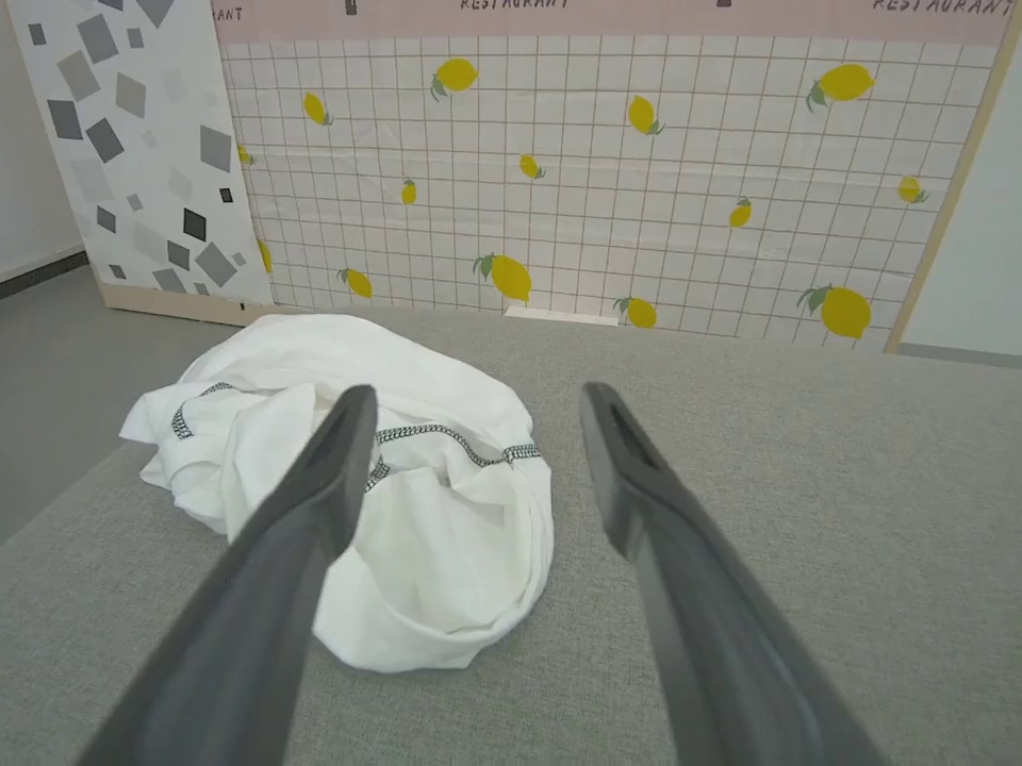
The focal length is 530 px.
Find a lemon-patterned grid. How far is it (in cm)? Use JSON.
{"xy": [729, 200], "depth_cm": 86.9}
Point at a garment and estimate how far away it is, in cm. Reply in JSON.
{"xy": [435, 581], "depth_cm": 23.1}
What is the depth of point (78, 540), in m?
0.310
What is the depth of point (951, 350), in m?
1.013
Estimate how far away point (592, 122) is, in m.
0.876
